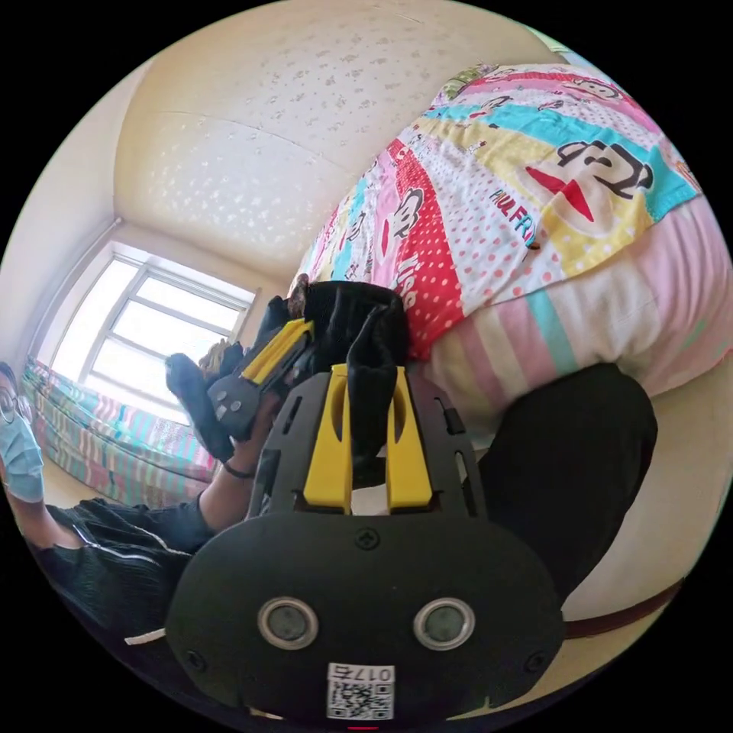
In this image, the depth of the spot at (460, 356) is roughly 8.4 in.
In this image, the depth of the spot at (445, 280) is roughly 9.5 in.
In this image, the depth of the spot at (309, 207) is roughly 61.3 in.
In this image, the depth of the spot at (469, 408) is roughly 8.8 in.
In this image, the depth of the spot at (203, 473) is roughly 45.5 in.
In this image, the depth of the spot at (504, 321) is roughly 6.9 in.
